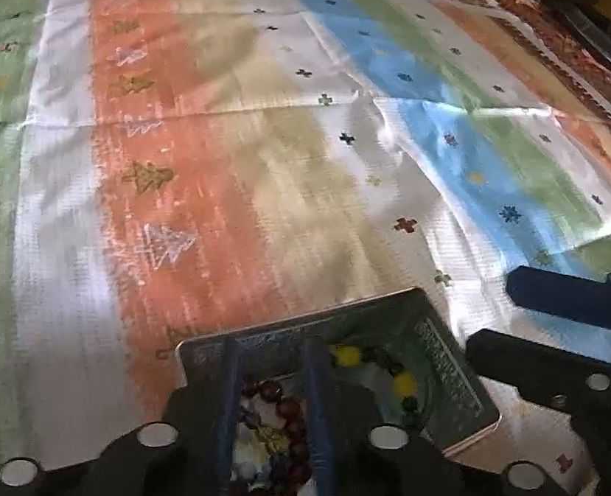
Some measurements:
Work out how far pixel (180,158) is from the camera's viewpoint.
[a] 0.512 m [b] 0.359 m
b
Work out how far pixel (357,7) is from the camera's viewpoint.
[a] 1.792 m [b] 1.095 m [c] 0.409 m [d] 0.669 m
d
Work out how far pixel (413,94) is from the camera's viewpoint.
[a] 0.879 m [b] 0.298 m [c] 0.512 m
c
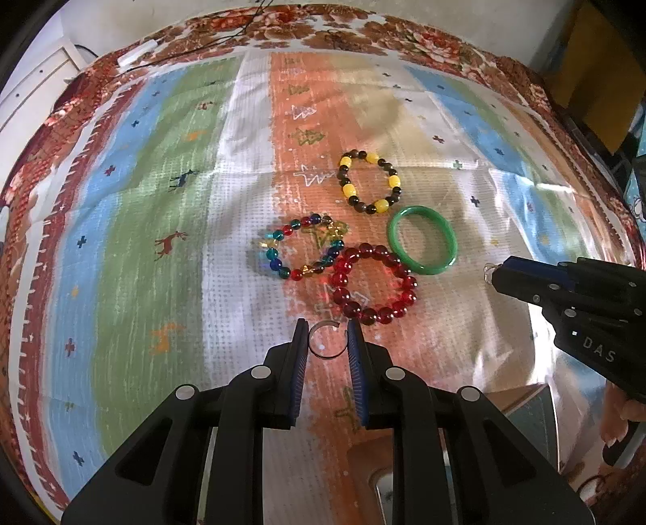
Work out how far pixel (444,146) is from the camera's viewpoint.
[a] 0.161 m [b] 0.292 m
b
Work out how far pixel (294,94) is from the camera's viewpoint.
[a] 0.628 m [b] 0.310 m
b
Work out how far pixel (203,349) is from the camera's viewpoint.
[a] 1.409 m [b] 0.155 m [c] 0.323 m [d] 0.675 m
b
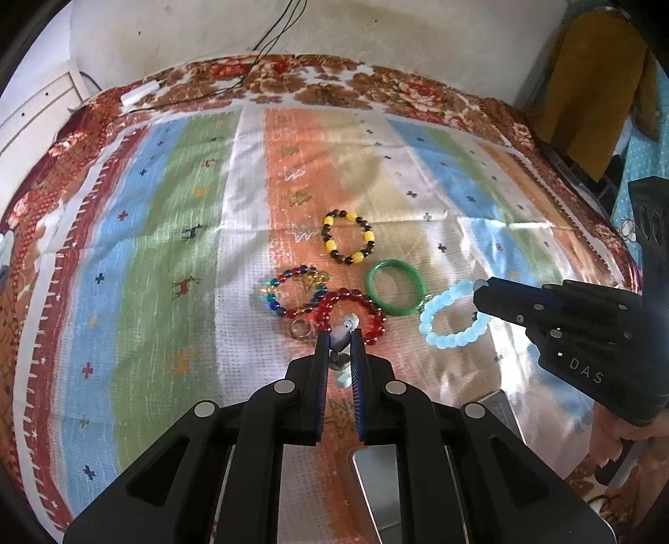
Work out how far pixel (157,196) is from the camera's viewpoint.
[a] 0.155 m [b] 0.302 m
b
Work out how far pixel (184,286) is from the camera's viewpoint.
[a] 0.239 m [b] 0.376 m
a
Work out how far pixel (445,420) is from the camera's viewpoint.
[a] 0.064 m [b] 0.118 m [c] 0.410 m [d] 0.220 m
a
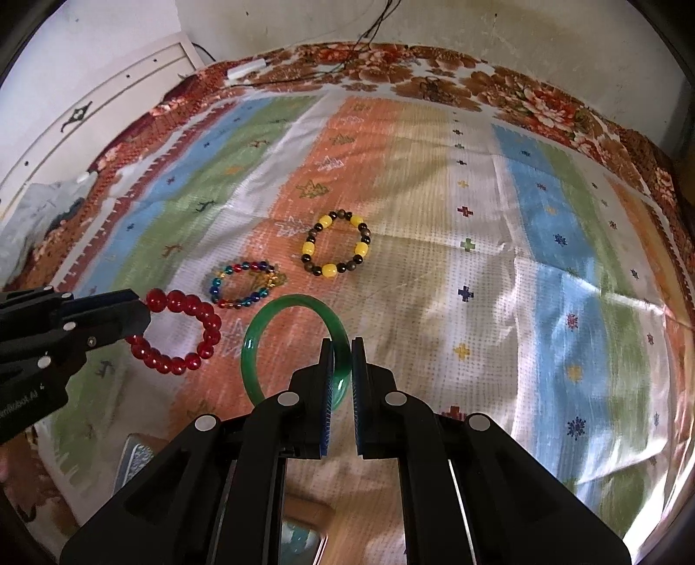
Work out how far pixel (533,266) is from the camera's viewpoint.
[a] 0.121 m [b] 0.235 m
b
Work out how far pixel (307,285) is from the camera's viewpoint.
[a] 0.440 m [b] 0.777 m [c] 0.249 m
c
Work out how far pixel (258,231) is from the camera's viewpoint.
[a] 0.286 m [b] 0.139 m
a
